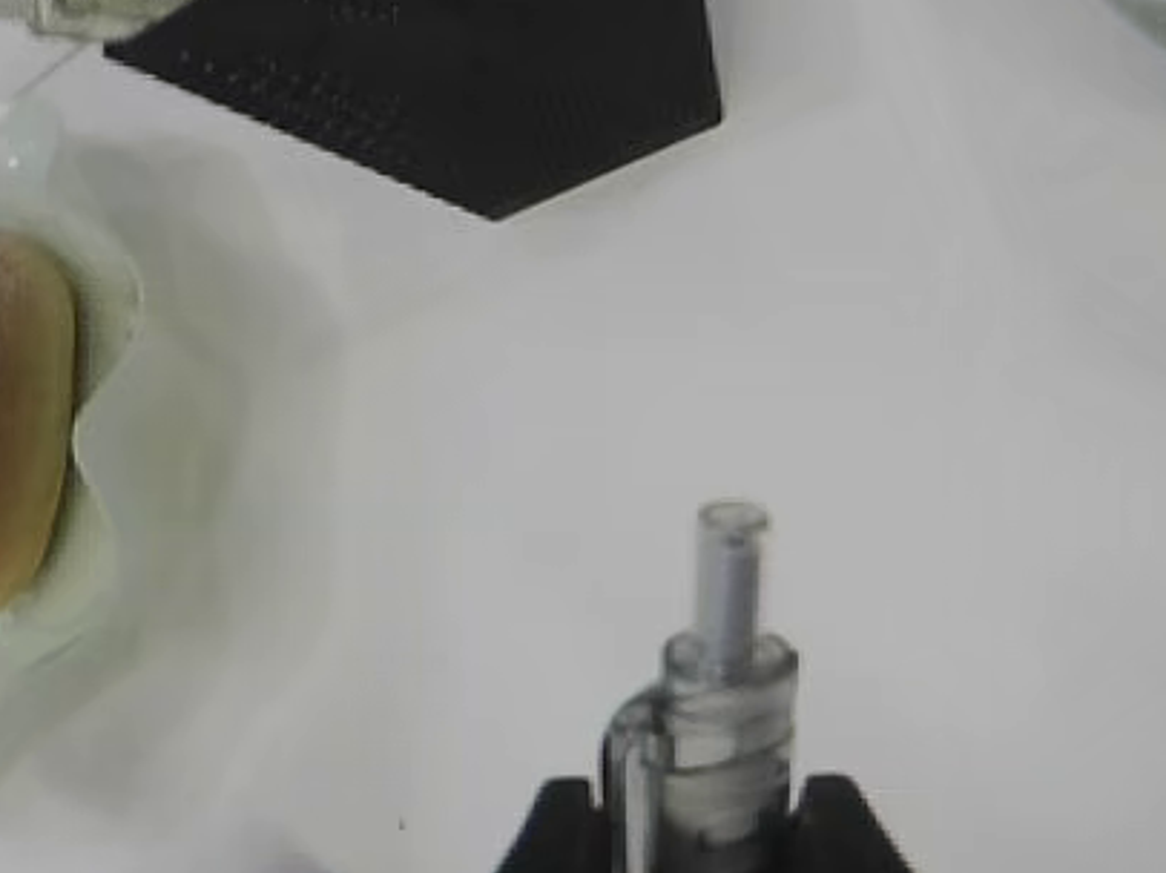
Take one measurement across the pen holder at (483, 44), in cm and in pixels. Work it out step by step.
Actual size ~ 12.7 cm
Edges: (107, 53), (710, 53)
Size in pixels = 710 - 107 = 603 px
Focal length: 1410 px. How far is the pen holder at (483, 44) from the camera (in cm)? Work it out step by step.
Distance = focal length * actual size / size in pixels = 1410 * 12.7 / 603 = 29.7 cm
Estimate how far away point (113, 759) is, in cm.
41.9
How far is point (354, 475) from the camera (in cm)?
37.6
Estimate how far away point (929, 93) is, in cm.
29.3
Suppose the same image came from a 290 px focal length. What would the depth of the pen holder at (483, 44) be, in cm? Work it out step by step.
Distance = focal length * actual size / size in pixels = 290 * 12.7 / 603 = 6.1 cm
